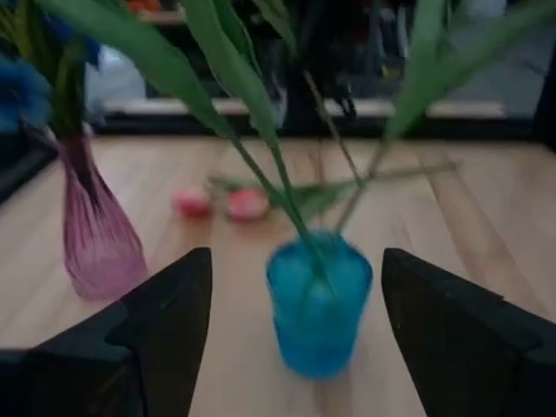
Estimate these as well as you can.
Question: The pink vase seen at (104, 263) within 6 in of the fingers' ends?
Answer: no

Question: How much reach is still needed along the approach axis to get level with the teal vase seen at (317, 295)? Measure in inches.
Answer: 4.8

Question: In this picture, the teal vase seen at (317, 295) is left of the gripper or right?
Answer: right

Question: In this camera frame, is the teal vase seen at (317, 295) above or below where the gripper is pointing, i.e. should it move up or down?
Answer: down

